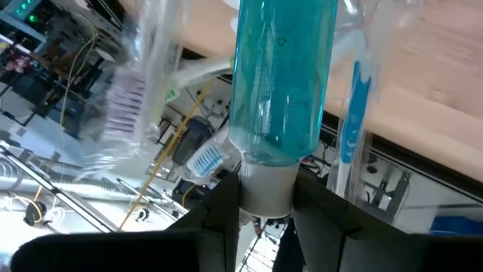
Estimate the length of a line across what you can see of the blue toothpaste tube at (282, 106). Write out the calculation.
Actual size: about 3.3 cm
Edges: (231, 101), (322, 111)
Size in the image = sqrt((322 - 231)^2 + (111 - 101)^2) = 92 px
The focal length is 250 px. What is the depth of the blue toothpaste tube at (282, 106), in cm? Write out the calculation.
Distance from the camera = focal length * actual size / size in the image = 250 * 3.3 / 92 = 9.0 cm
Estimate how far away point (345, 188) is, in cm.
13.8
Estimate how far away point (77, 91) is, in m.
3.795
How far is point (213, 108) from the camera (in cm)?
374.4
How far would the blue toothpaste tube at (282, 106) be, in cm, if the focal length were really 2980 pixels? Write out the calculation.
Distance from the camera = focal length * actual size / size in the image = 2980 * 3.3 / 92 = 106.9 cm
